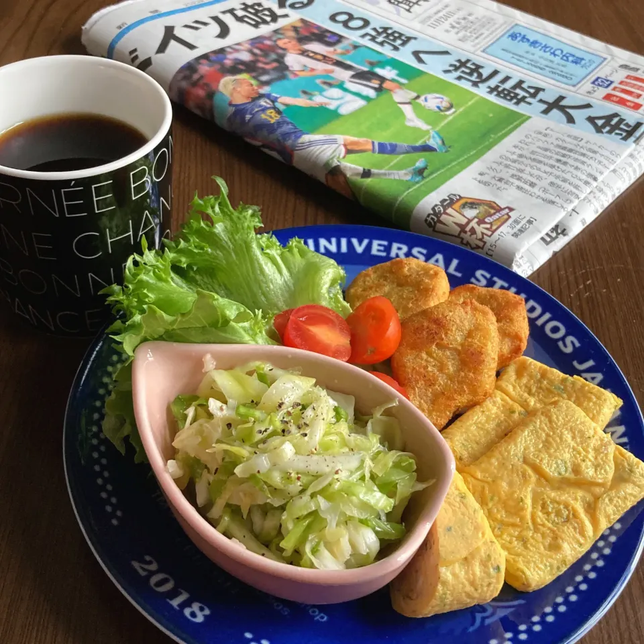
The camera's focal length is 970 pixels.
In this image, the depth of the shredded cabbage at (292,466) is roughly 34.2 cm.
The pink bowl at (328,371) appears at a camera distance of 36.8 cm.
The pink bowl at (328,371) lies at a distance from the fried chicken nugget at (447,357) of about 6.8 cm.
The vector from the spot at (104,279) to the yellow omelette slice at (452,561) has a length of 17.5 cm.
